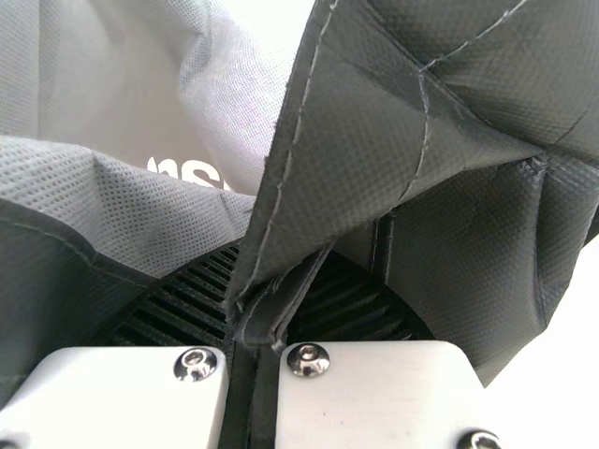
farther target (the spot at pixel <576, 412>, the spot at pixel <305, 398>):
The spot at pixel <576, 412>.
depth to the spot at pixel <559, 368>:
32.2 cm.
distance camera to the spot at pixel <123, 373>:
6.5 cm.
